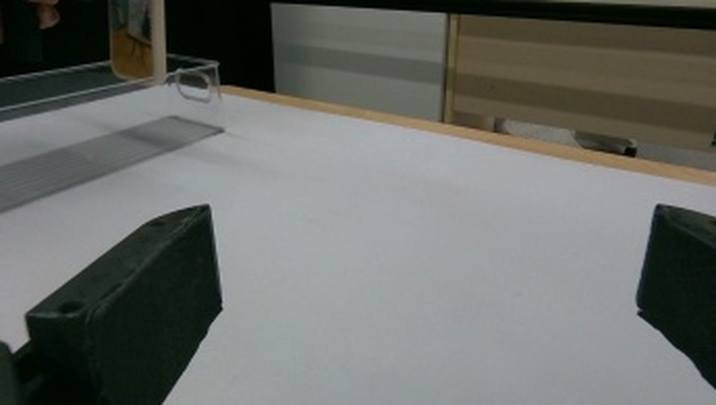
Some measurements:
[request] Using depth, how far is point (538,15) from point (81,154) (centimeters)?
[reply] About 98.9 cm apart.
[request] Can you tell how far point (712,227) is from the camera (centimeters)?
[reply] It's about 7.7 cm away.
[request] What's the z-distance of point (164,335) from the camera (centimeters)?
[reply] 7.7 cm or so.
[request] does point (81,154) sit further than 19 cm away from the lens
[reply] Yes.
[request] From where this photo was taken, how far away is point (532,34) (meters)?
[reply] It's roughly 1.333 m from the lens.
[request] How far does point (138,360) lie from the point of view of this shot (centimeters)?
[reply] It's about 7.0 cm away.
